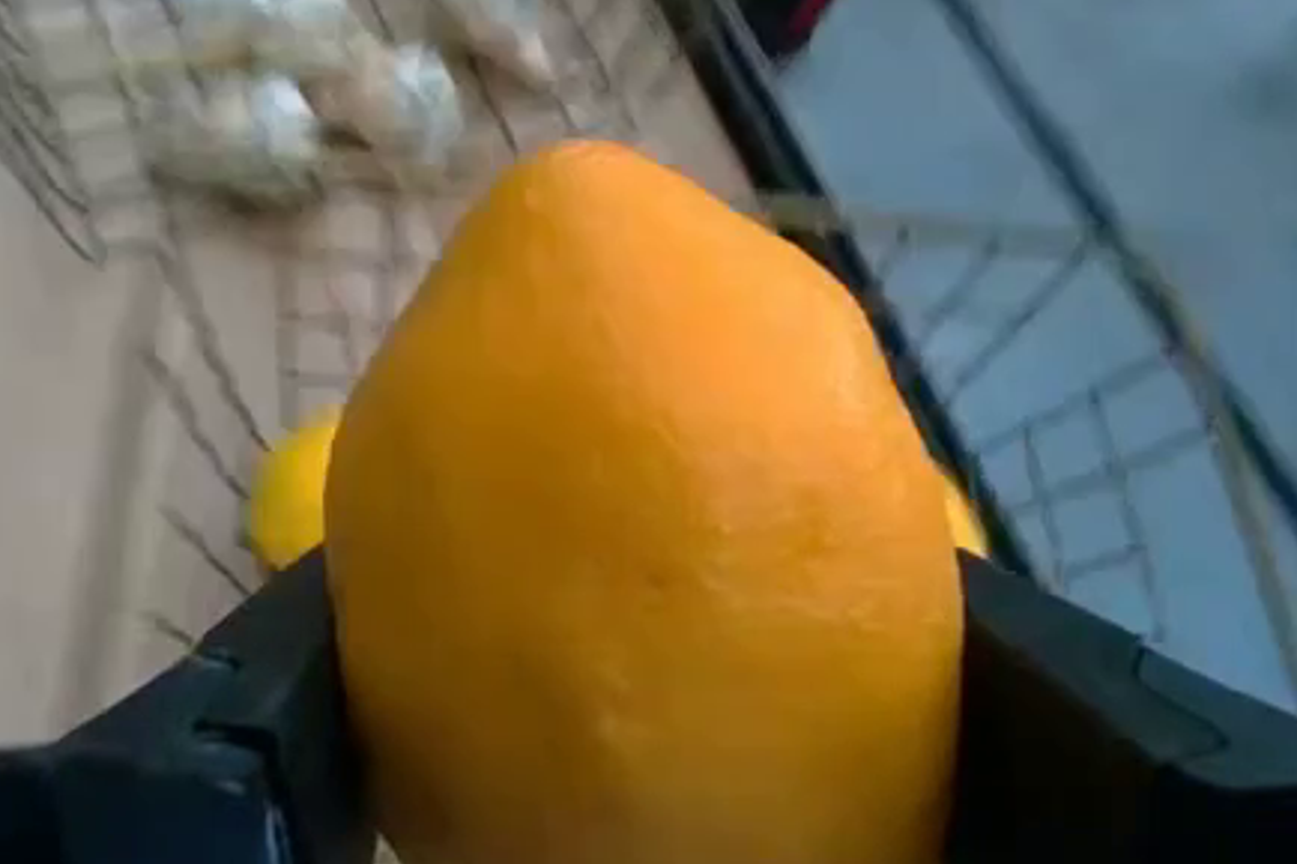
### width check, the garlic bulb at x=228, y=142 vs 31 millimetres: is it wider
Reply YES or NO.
YES.

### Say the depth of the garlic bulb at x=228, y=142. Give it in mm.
365 millimetres.

